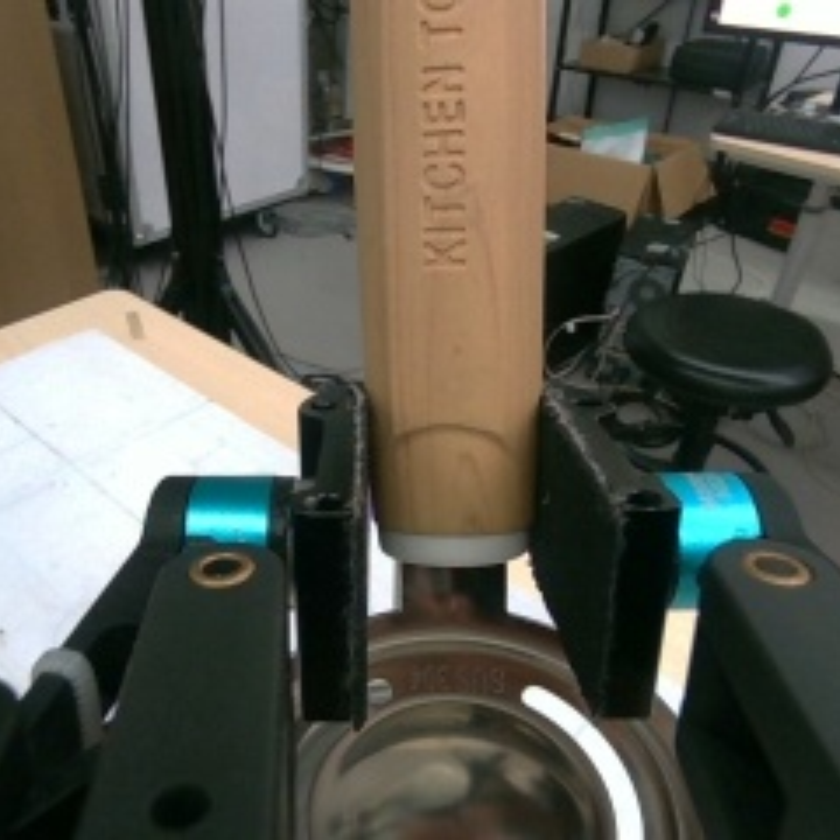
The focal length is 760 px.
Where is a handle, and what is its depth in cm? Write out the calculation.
Position in the image: (453, 264)
Endpoints: (362, 283), (544, 283)
Size in the image = 544 − 362 = 182 px
Actual size ≈ 2.4 cm
Depth = focal length × actual size ÷ size in the image = 760 × 2.4 ÷ 182 = 10.0 cm
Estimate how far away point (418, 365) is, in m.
0.099
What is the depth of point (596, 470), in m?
0.081
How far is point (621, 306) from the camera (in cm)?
175.6
